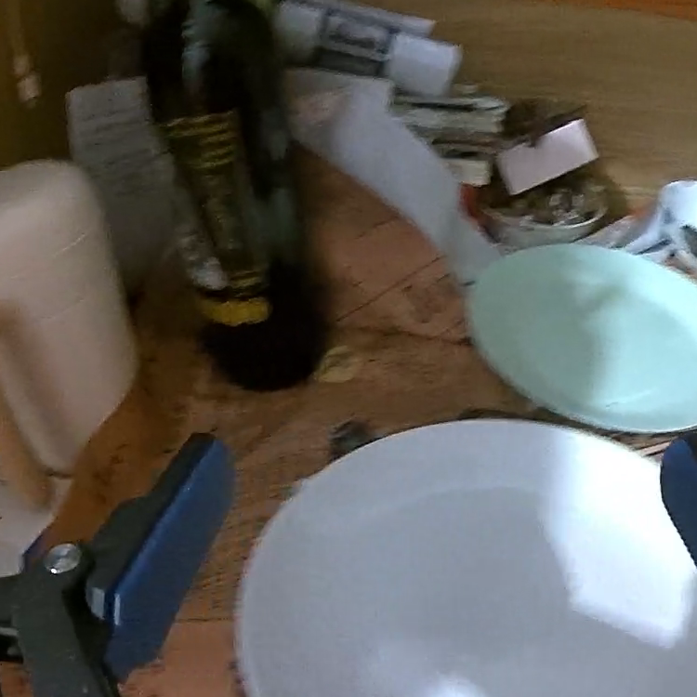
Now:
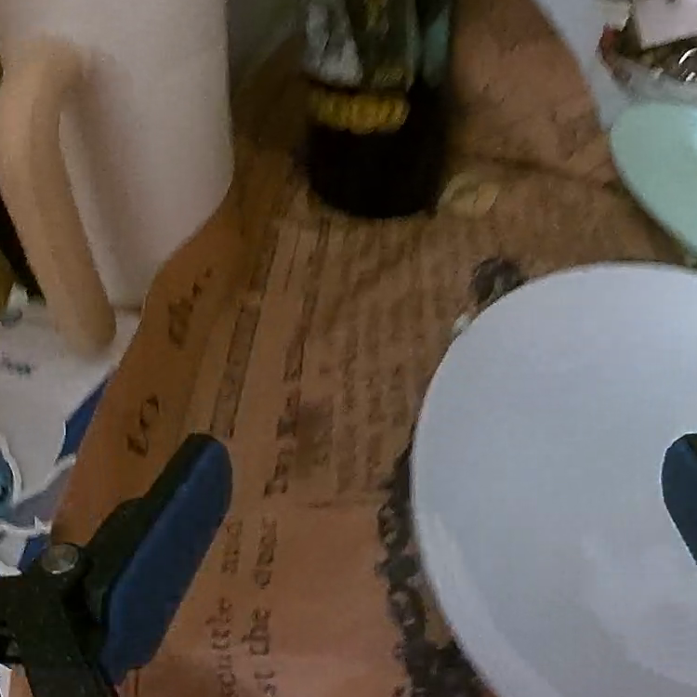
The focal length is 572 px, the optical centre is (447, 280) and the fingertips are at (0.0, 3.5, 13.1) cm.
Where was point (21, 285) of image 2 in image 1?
out of view
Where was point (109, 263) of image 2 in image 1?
[46, 445]
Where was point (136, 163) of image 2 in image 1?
[54, 373]
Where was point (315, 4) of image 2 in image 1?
[182, 228]
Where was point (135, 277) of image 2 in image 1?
[66, 454]
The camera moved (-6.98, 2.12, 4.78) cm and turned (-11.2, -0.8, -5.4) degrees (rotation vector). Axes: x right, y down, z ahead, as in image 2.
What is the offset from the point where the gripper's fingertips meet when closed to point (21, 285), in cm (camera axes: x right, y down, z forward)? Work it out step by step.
In image 1: out of view, so can't triangulate
Estimated depth ≈ 17.3 cm
Right of the camera ≈ -16.2 cm
Down from the camera ≈ 0.2 cm
From the fingertips = (right, down, depth) - fingertips = (-16.2, 0.2, 17.3) - (0.0, 3.5, 13.1) = (-16.2, -3.3, 4.2) cm
Between the fingers? no
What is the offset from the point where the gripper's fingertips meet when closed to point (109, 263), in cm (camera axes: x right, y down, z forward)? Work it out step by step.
In image 1: (46, 445)
Lens distortion: too large to triangulate
Estimated depth ≈ 17.8 cm
Right of the camera ≈ -12.1 cm
Down from the camera ≈ -0.6 cm
From the fingertips = (right, down, depth) - fingertips = (-12.1, -0.6, 17.8) - (0.0, 3.5, 13.1) = (-12.1, -4.1, 4.7) cm
Between the fingers? no
